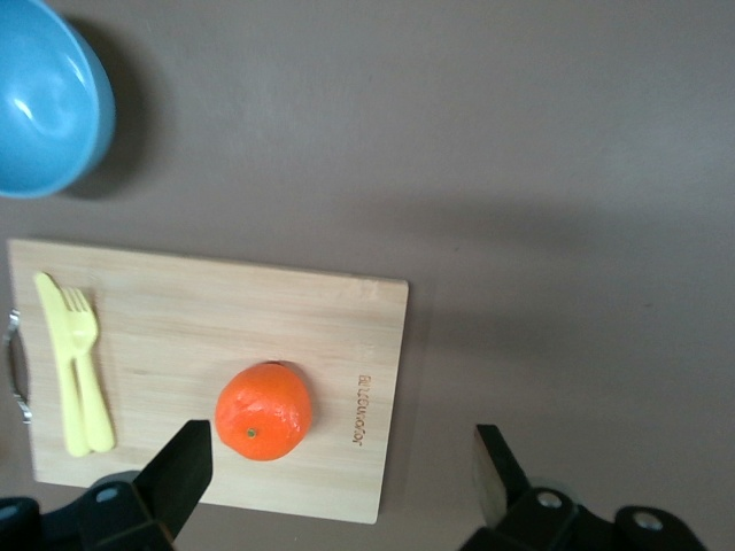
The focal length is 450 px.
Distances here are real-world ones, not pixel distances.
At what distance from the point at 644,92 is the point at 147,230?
1.326 feet

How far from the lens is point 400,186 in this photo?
352 millimetres

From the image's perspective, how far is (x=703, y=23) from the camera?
31.7 centimetres

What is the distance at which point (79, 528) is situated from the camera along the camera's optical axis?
0.09 metres

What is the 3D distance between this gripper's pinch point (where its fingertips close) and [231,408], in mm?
202

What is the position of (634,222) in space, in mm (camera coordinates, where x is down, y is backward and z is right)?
(-47, -353, 211)

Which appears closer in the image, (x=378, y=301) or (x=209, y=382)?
(x=378, y=301)

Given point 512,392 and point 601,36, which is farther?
point 512,392

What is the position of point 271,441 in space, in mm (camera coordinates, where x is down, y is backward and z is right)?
(124, -341, -76)

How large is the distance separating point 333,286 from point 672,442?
1.111ft

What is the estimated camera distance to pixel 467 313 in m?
0.38

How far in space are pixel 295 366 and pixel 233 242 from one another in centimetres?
11.7

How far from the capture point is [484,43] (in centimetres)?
32.4

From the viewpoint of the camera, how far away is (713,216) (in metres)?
0.35

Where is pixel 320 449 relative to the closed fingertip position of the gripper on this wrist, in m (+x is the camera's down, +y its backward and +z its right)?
(0.091, -0.239, -0.035)

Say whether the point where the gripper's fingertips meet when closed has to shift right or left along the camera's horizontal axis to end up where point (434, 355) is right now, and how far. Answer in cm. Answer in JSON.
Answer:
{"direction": "right", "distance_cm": 6.6}

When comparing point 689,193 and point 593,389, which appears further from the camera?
point 593,389

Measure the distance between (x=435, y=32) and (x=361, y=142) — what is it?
9.5 centimetres

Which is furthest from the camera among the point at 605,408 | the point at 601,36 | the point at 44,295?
the point at 605,408

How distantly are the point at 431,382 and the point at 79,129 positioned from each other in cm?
34.7

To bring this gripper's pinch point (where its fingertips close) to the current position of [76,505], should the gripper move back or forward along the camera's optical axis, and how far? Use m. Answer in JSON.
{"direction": "back", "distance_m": 0.063}

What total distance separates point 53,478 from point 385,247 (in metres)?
0.39

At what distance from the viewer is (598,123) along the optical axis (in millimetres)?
336

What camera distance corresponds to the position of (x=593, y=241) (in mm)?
358

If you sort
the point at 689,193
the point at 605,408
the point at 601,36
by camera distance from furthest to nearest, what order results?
1. the point at 605,408
2. the point at 689,193
3. the point at 601,36

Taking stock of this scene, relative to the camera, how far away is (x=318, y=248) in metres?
0.37

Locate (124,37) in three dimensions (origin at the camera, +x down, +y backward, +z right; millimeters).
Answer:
(-183, -332, -185)
